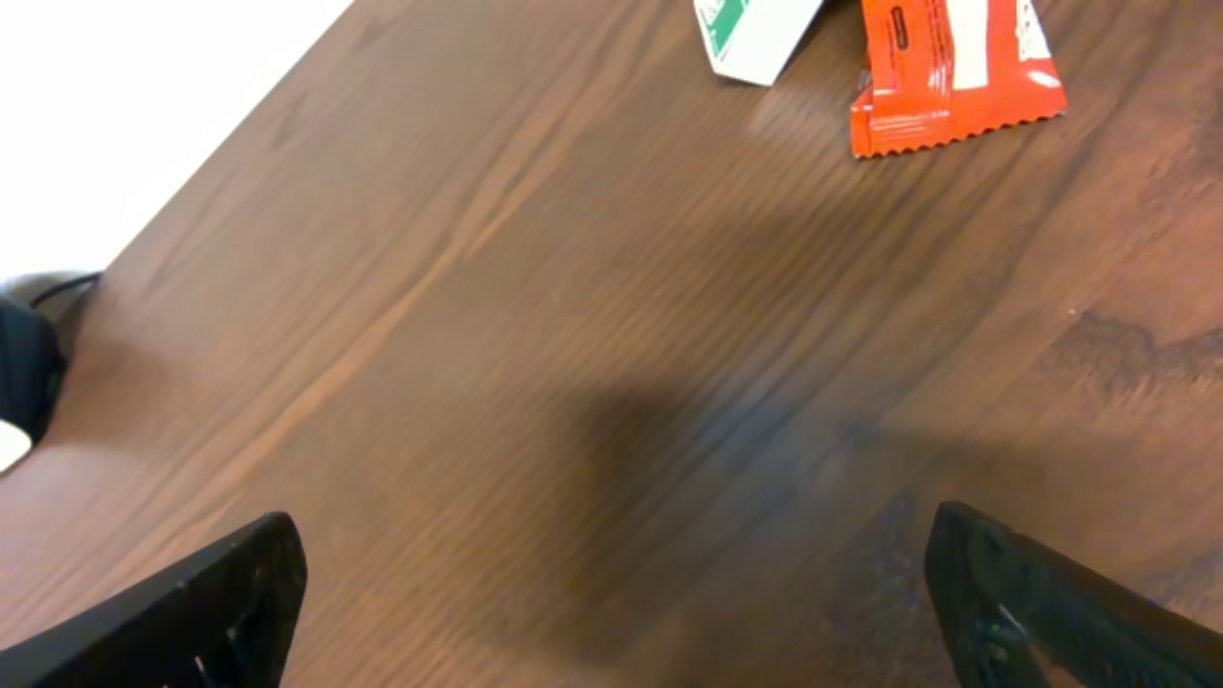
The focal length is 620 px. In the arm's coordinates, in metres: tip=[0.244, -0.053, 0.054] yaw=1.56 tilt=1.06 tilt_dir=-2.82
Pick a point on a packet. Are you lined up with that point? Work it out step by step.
Packet: pixel (948, 69)
Going straight down, the gripper lands at: (747, 618)
Gap right in the image ≈ 0.076 m
Gap up in the image ≈ 0.130 m
Image right, in the arm's axes = (cos(yaw), sin(yaw)) = (cos(1.56), sin(1.56)) = (0.011, 1.000)
Image up, in the arm's axes = (-sin(yaw), cos(yaw)) = (-1.000, 0.011)
Move = gap right · image right + gap up · image up = 0.076 · (0.011, 1.000) + 0.130 · (-1.000, 0.011) = (-0.129, 0.077) m
New position = tip + move = (0.244, -0.053) + (-0.129, 0.077) = (0.115, 0.024) m
Length of the move = √((-0.129)² + 0.077²) = 0.150 m
Lined up (within 0.02 m)? 0.150 ≥ 0.02, so no
